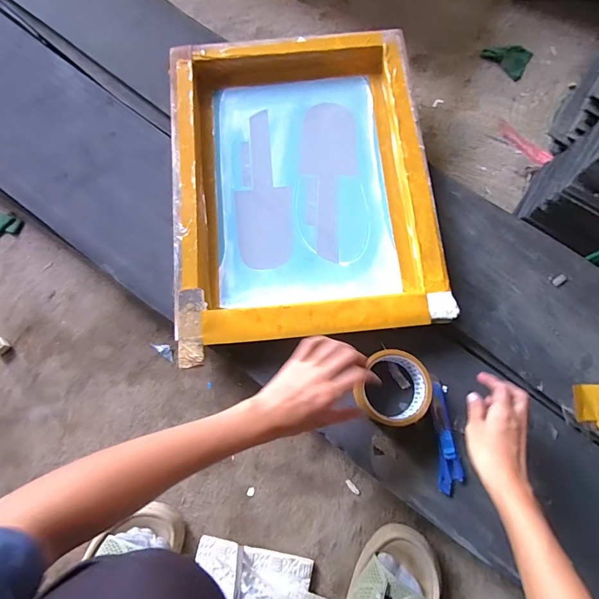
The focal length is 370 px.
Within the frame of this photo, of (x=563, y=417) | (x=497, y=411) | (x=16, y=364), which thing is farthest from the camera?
(x=16, y=364)

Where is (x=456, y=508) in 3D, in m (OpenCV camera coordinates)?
(0.196, 0.261, 0.465)

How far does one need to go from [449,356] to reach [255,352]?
285 millimetres

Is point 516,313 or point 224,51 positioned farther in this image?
point 224,51

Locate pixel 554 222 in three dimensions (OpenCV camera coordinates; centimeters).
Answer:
(36.7, -11.0, 53.6)

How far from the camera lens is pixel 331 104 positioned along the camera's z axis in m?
0.61

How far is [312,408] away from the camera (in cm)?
38.9

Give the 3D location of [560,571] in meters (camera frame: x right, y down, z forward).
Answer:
(0.201, 0.209, 0.287)

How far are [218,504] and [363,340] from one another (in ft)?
1.01

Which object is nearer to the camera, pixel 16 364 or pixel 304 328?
pixel 304 328

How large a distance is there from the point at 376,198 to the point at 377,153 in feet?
0.26

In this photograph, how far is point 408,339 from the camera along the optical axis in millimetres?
527

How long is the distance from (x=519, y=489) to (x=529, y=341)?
0.774 feet

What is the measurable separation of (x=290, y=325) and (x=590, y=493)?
43.8 centimetres

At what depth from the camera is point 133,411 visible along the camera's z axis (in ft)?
1.81

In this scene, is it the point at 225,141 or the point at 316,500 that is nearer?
the point at 316,500

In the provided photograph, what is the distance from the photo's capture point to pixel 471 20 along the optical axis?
727 mm

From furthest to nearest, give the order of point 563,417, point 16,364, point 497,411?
1. point 16,364
2. point 563,417
3. point 497,411

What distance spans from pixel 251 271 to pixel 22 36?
1.962 feet

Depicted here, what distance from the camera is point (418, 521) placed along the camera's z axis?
52.3 cm

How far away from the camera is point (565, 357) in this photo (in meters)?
0.51

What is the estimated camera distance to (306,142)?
593 mm

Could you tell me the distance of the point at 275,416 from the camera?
1.263 ft
